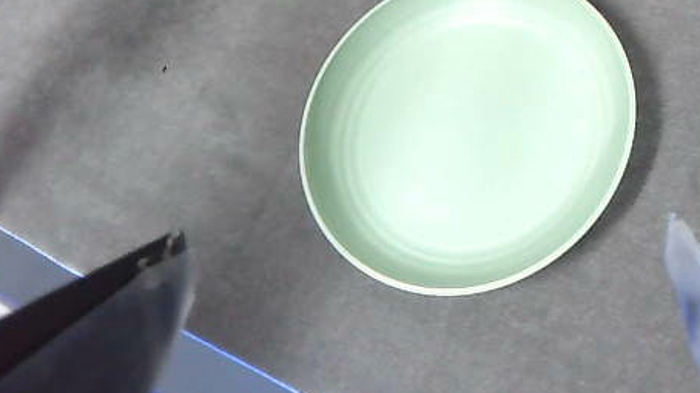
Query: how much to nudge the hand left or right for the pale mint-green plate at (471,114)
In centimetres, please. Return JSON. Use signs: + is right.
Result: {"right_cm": 2}
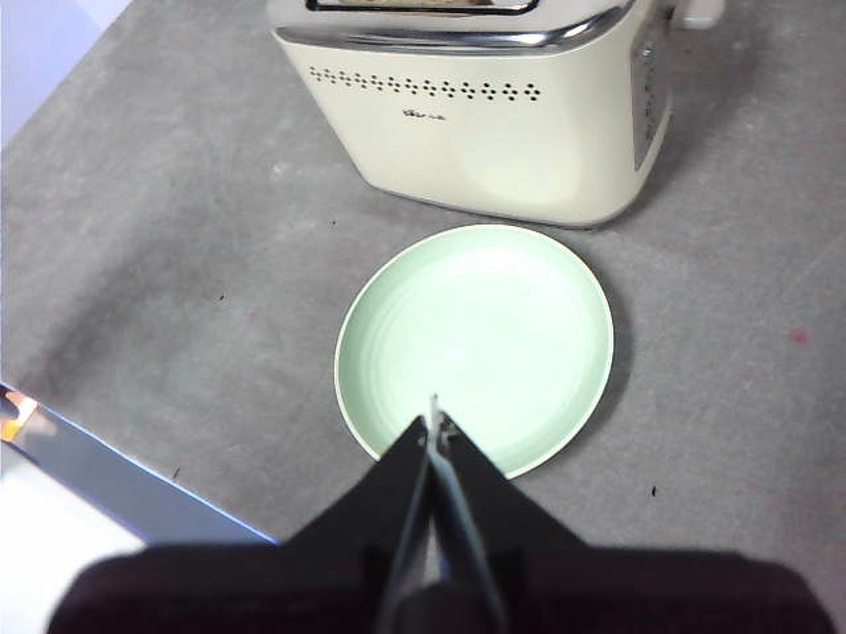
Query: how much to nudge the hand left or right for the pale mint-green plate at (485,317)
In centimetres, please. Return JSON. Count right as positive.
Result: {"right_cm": 4}
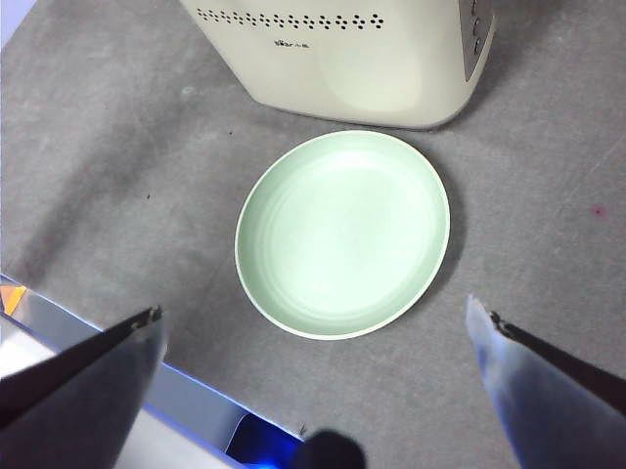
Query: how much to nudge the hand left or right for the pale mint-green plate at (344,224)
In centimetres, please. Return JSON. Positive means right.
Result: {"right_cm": 2}
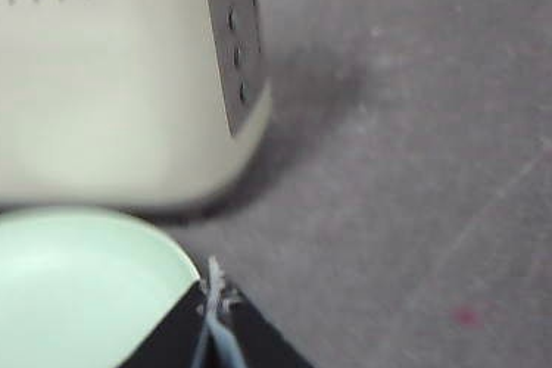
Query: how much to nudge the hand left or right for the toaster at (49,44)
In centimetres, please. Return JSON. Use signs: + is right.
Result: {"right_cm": -8}
